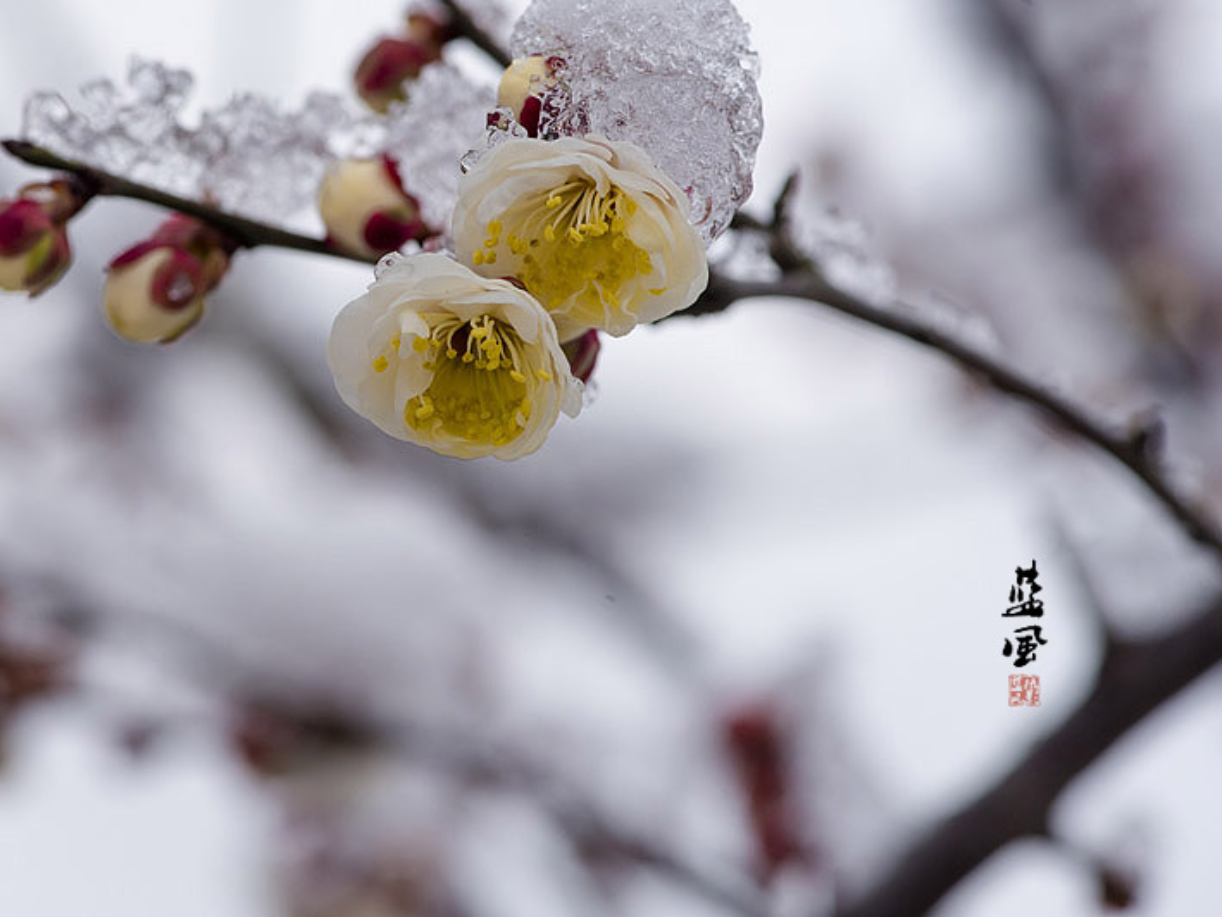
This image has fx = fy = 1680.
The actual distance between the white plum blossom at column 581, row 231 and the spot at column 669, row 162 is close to 1.2 cm.
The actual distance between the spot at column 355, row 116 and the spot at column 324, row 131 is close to 0.5 cm.
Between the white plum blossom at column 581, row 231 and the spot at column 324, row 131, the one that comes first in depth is the white plum blossom at column 581, row 231.
